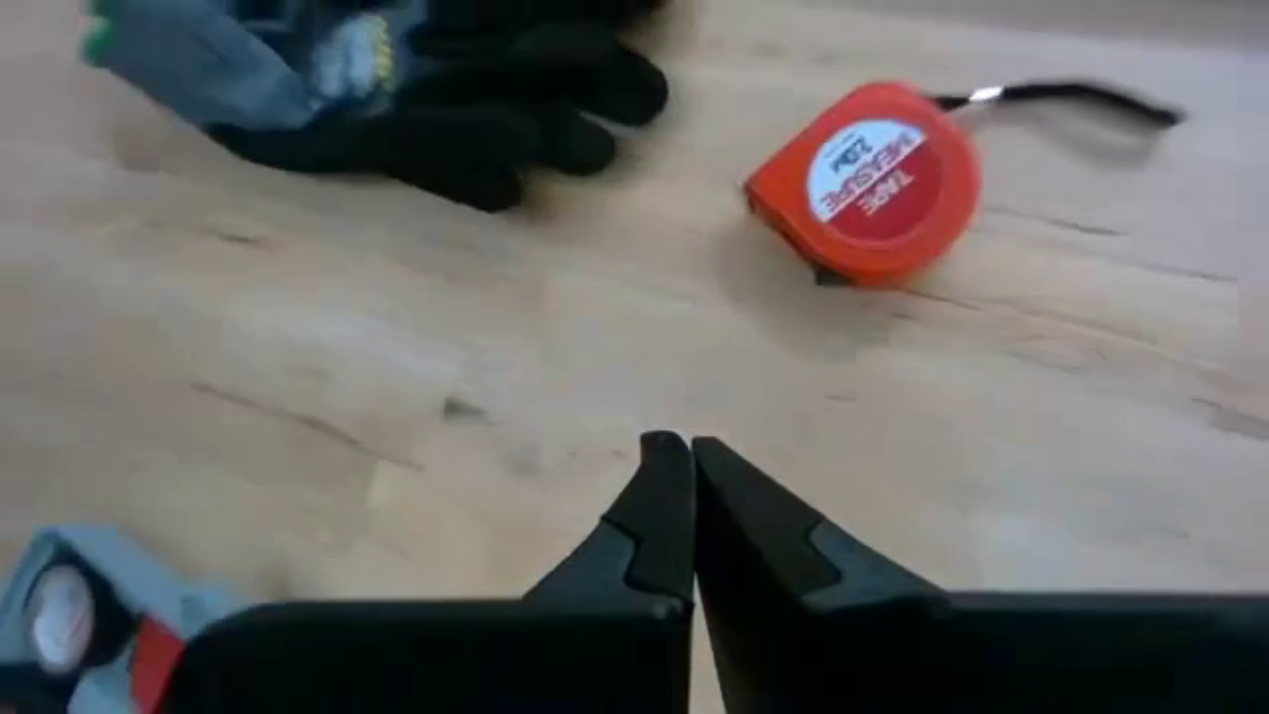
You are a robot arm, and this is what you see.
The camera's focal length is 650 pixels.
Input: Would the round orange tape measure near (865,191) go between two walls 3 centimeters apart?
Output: no
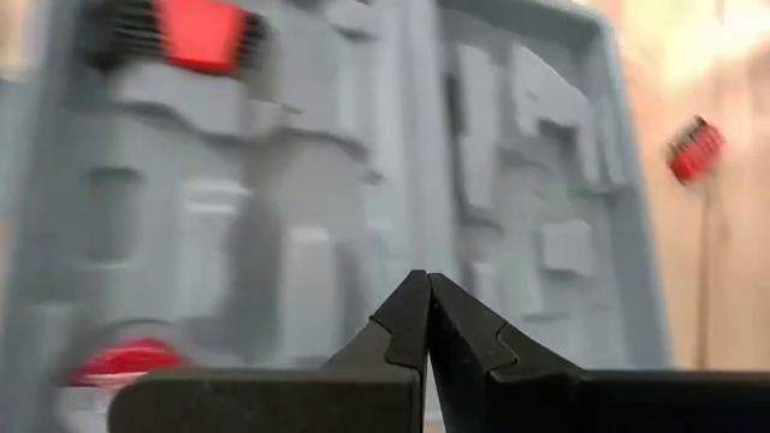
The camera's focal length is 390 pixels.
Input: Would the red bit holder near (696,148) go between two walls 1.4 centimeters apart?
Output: no
